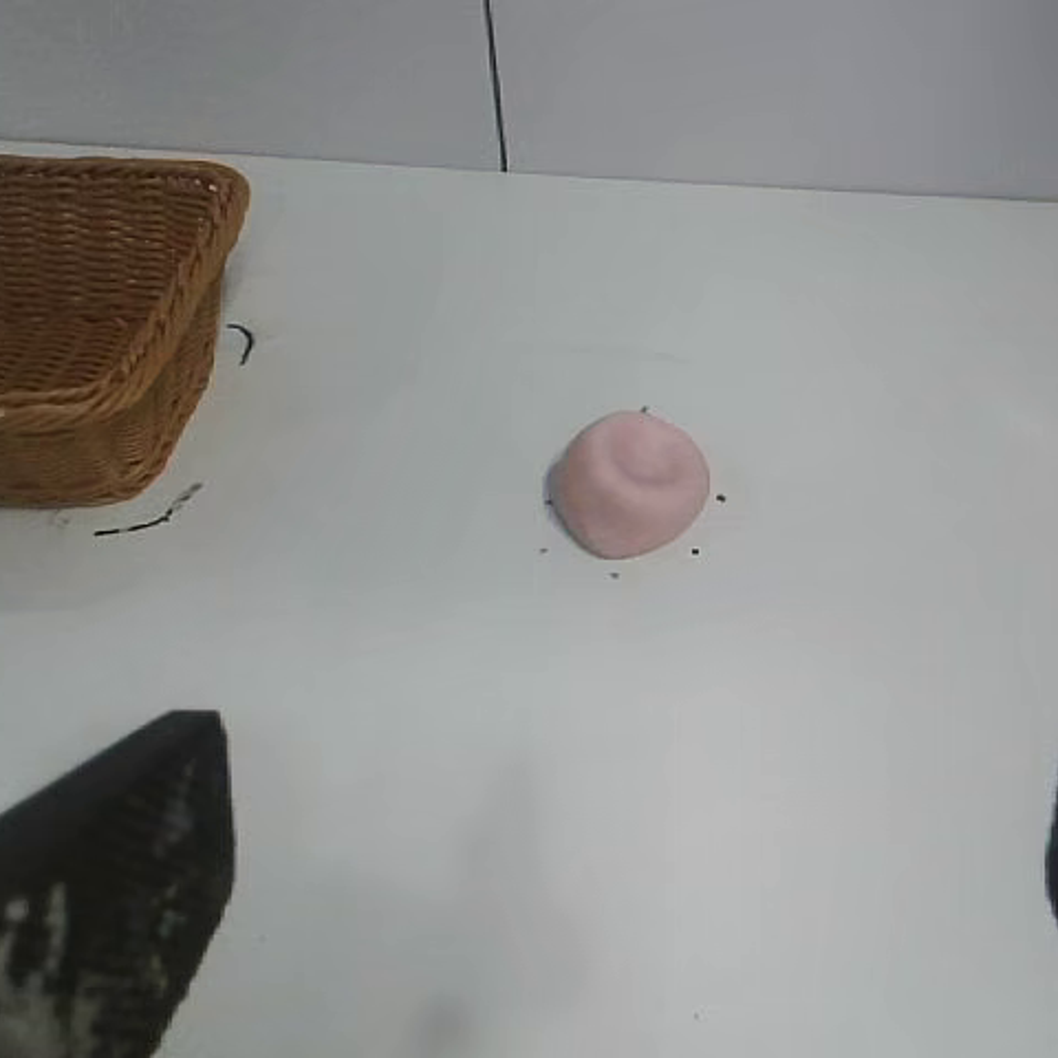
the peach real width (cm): 6.6
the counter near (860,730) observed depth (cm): 41.6
